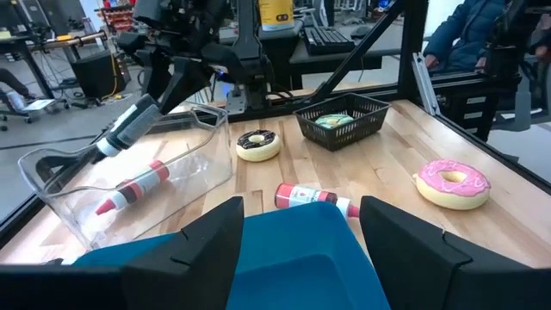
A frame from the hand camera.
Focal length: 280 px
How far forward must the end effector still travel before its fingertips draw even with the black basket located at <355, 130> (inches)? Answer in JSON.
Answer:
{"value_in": 15.5}
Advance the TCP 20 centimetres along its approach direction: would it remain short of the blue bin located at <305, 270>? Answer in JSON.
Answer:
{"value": false}
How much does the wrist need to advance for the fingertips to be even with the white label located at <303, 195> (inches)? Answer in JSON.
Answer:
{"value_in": 8.7}
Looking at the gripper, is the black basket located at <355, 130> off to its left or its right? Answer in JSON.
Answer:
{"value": "right"}
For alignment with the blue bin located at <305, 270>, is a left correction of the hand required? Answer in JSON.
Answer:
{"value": false}
